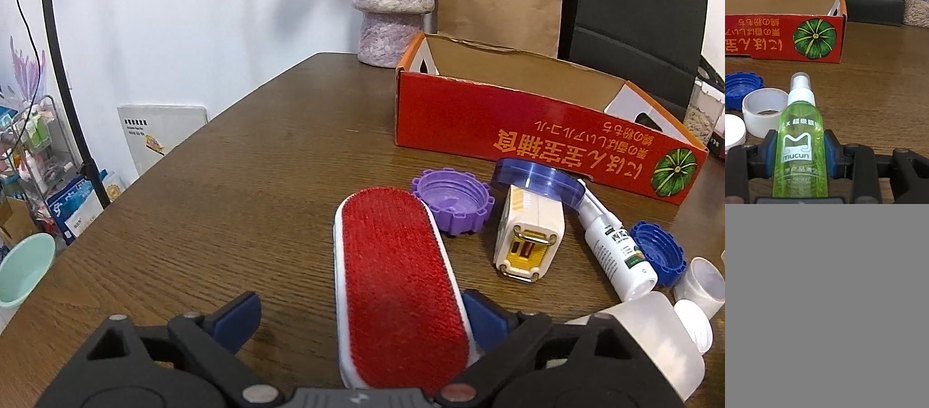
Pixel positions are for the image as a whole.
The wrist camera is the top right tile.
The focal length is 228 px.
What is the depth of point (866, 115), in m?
0.22
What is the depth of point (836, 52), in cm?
30.9
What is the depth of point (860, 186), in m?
0.06
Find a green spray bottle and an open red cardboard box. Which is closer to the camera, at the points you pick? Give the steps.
Green spray bottle: pixel (800, 145), depth ≈ 11.8 cm
Open red cardboard box: pixel (748, 41), depth ≈ 31.6 cm
Compare the depths: 11.8 < 31.6
Answer: green spray bottle
